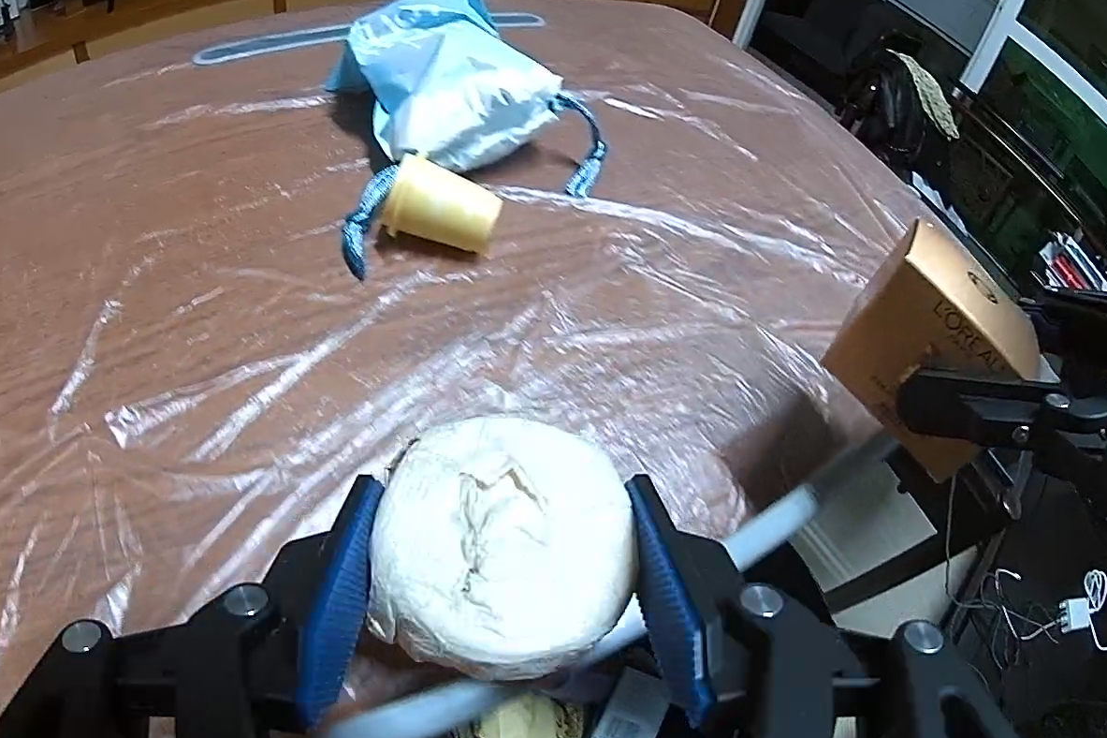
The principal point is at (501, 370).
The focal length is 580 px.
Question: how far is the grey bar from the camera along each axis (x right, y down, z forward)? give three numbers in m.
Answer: (-0.018, 0.083, 0.114)

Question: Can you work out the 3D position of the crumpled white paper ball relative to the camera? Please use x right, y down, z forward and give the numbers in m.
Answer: (0.000, 0.035, 0.096)

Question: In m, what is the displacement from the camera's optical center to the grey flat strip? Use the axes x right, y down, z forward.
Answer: (-0.152, -0.220, 0.337)

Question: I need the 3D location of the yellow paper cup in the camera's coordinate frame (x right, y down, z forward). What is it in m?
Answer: (-0.021, -0.056, 0.212)

